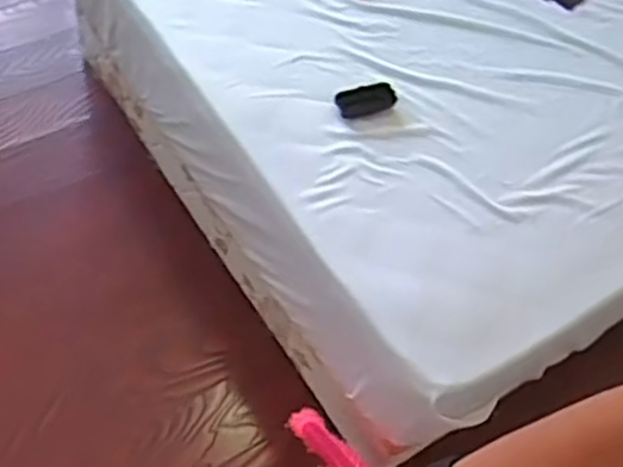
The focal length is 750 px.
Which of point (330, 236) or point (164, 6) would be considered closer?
point (330, 236)

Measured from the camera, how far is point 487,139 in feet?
4.529

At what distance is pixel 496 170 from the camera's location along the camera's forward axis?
134.8 cm

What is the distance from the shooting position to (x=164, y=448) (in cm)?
145.1

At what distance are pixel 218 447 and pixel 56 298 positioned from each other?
1.509 feet

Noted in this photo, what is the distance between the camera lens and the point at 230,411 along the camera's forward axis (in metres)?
1.513

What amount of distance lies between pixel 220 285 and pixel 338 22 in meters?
0.599

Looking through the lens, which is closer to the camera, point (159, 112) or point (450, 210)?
point (450, 210)

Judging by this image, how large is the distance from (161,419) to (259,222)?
466mm

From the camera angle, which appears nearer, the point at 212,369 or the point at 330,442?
the point at 330,442

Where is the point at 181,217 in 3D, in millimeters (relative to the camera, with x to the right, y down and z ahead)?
(-292, -36, 1685)

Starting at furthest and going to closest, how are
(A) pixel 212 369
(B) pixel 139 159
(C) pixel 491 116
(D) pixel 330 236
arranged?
1. (B) pixel 139 159
2. (A) pixel 212 369
3. (C) pixel 491 116
4. (D) pixel 330 236

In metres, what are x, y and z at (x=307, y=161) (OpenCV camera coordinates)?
(-0.006, -0.122, 1.273)

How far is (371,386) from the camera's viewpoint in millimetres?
1224

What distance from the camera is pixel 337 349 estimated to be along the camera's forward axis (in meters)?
1.252

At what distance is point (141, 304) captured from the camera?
5.169 feet

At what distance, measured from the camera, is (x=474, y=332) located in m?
1.188

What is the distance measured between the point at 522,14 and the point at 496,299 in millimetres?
641

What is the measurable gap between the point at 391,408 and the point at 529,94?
657 millimetres

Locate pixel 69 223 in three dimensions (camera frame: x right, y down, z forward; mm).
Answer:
(-541, -23, 1664)

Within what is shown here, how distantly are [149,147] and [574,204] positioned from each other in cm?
95.1

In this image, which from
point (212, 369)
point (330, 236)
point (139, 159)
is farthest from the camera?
point (139, 159)

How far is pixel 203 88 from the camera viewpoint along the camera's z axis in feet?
4.343
